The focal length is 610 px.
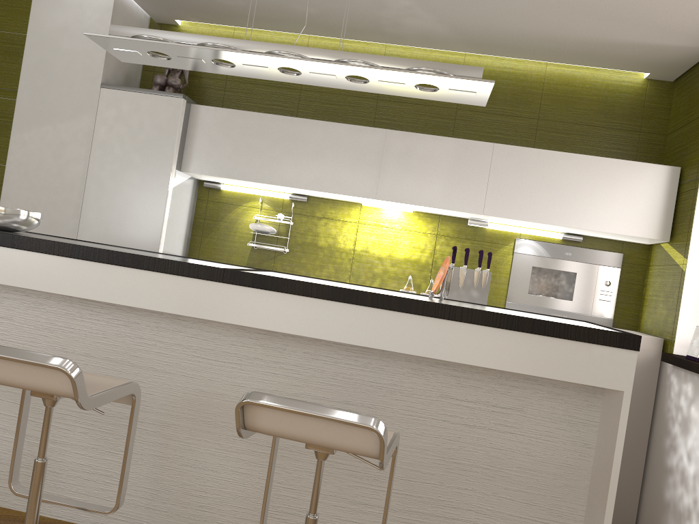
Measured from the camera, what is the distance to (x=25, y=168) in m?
3.76

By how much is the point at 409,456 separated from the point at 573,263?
204 centimetres

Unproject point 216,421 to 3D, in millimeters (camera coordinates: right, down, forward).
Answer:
(-533, 639, 2418)

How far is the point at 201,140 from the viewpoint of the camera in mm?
3780

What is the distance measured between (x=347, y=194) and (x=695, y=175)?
193cm

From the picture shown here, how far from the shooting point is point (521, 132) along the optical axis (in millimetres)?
3885

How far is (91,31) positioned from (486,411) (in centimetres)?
323

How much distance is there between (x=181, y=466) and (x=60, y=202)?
2084mm

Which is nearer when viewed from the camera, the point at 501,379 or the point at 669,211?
the point at 501,379

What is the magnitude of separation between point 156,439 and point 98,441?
0.25 m

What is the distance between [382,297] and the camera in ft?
7.03

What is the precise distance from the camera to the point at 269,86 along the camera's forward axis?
408 centimetres

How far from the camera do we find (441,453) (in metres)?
2.31

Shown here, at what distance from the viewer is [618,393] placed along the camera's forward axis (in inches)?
82.6

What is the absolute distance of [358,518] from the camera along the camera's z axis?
7.69ft

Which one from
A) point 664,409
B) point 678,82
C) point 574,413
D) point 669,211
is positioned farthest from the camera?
point 678,82

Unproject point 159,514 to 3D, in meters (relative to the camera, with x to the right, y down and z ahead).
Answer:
(-0.76, 1.02, 2.44)

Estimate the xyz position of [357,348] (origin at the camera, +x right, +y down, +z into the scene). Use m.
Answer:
(0.03, 0.34, 2.36)

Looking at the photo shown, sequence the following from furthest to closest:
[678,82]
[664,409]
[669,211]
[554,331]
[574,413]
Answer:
[678,82] > [669,211] > [664,409] > [574,413] > [554,331]

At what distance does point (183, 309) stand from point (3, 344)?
0.90 meters

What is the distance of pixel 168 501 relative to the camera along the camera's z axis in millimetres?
2433

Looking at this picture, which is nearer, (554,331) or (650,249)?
(554,331)
